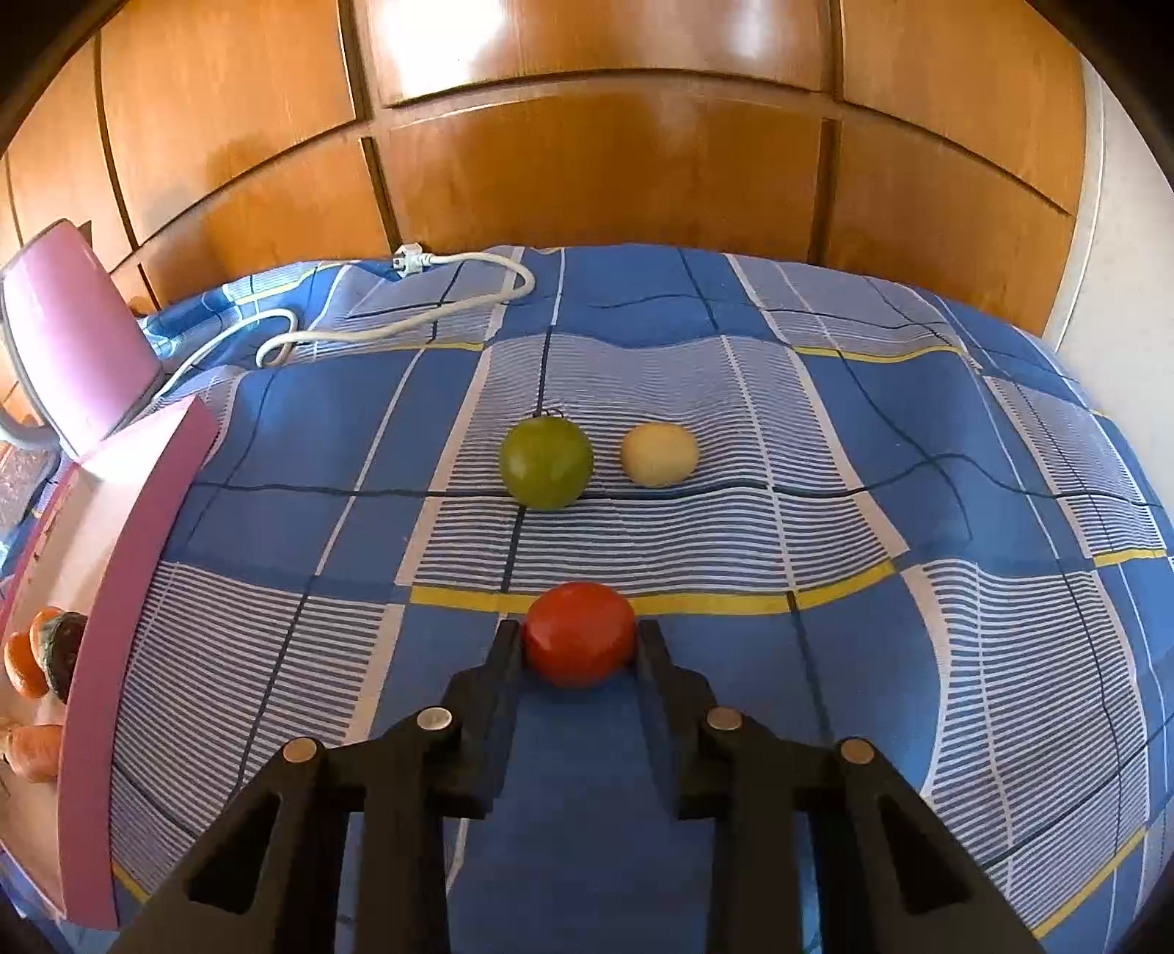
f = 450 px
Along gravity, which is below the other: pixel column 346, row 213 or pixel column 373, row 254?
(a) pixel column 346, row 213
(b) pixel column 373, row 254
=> b
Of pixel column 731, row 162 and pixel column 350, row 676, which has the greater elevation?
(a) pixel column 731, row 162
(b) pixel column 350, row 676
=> a
